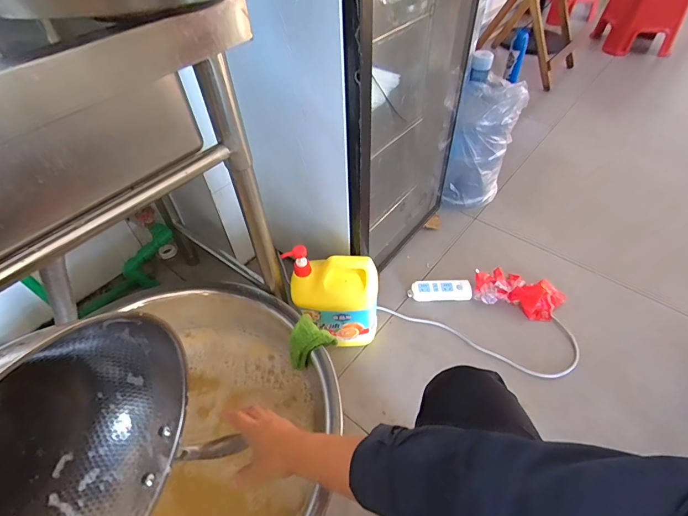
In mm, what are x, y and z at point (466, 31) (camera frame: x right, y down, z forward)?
(268, -498, 829)

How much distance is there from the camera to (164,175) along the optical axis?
1.726 feet

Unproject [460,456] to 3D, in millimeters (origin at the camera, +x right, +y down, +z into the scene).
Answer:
(106, 181, 344)

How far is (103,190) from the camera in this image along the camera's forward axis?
0.469 meters

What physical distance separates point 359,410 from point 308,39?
733 mm

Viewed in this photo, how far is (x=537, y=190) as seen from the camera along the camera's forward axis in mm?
1483

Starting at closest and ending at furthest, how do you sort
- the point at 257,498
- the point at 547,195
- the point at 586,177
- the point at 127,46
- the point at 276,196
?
1. the point at 127,46
2. the point at 257,498
3. the point at 276,196
4. the point at 586,177
5. the point at 547,195

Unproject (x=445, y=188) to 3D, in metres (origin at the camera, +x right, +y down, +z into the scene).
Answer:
(0.311, -0.212, 1.155)

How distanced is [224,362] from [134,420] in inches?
15.61

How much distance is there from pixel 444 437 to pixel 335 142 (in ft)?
1.735

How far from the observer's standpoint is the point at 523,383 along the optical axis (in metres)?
0.886

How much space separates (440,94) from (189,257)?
84.4 centimetres

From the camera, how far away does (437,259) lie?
3.831ft

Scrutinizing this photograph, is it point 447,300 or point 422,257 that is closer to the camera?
point 447,300

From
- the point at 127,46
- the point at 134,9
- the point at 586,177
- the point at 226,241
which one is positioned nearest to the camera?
the point at 134,9

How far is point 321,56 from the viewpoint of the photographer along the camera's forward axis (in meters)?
0.603

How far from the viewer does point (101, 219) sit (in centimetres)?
48.3

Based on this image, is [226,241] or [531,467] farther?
[226,241]

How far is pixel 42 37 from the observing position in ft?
2.143

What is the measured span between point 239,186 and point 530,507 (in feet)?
1.840

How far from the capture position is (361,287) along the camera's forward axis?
0.806 m

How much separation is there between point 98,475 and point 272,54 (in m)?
0.663
